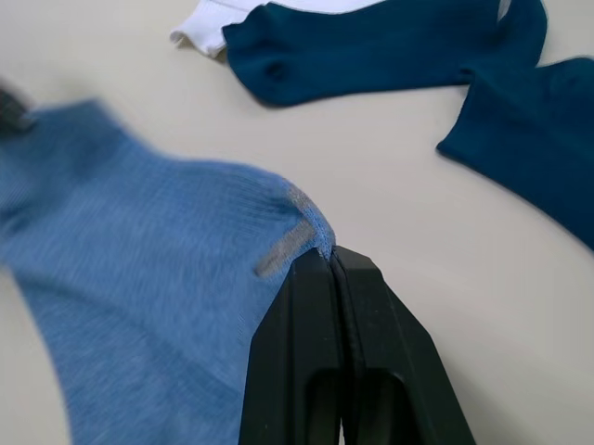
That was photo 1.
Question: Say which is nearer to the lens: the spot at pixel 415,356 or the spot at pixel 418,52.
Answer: the spot at pixel 415,356

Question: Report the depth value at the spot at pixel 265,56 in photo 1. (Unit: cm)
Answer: ~23.8 cm

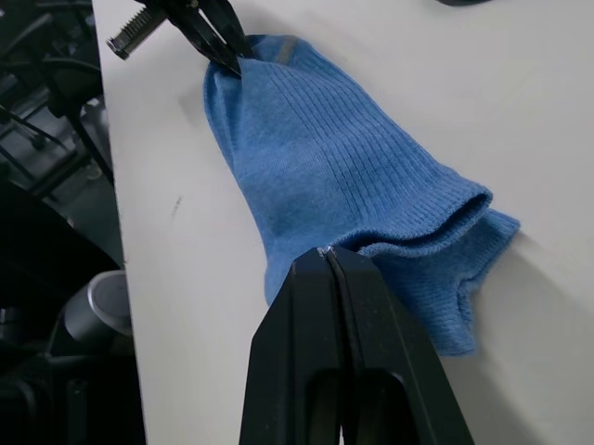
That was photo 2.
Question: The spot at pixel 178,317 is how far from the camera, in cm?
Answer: ~18.1 cm

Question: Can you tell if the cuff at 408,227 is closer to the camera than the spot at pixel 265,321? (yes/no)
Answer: no

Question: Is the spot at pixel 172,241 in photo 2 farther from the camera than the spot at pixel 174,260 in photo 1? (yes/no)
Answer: yes

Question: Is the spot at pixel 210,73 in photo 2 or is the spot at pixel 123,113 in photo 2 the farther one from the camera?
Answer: the spot at pixel 123,113 in photo 2

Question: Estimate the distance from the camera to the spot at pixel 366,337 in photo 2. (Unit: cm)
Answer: ~6.2 cm

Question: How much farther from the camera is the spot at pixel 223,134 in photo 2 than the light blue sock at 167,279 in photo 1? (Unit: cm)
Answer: 4.9 cm

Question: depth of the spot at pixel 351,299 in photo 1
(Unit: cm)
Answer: ~6.8 cm

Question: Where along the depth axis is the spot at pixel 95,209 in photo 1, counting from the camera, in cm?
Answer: ~19.7 cm

